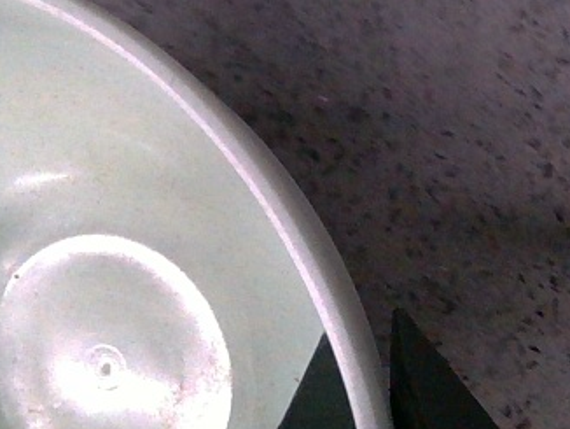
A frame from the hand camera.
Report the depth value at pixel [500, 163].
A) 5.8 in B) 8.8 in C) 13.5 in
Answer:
A
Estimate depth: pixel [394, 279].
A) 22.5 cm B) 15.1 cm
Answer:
B
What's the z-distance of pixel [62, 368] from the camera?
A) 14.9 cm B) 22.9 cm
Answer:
A
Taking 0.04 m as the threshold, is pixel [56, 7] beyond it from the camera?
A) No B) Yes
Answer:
B
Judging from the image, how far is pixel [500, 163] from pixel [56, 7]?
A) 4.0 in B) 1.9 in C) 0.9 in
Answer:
A
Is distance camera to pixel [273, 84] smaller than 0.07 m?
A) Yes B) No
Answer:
B
